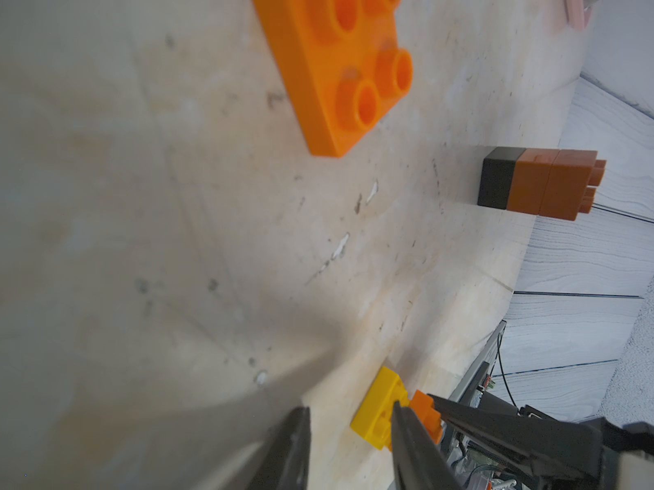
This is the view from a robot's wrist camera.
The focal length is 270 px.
**If I'm looking through this camera, how far away is the surface at column 389, row 241? Measure in centimetres. Answer in JSON.**
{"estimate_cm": 11}

**From the camera's viewpoint, is the surface at column 300, row 158 closer in than the surface at column 512, row 353? Answer in JSON.**
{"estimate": true}

**Depth-wise, how much farther is the surface at column 480, row 121 than the surface at column 389, row 88? Measure in centimetres. Answer in JSON.**
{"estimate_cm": 9}

**Could you estimate how far the surface at column 614, row 379 is from the camera? Measure in centimetres. Answer in JSON.**
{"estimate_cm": 50}

**Give me the range from the camera to the surface at column 386, row 235. Measure in centimetres. Answer in JSON.**
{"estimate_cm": 11}

**The surface at column 614, row 379 and the surface at column 512, row 353: distance? Measure in centimetres. Answer in JSON.**
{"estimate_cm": 18}

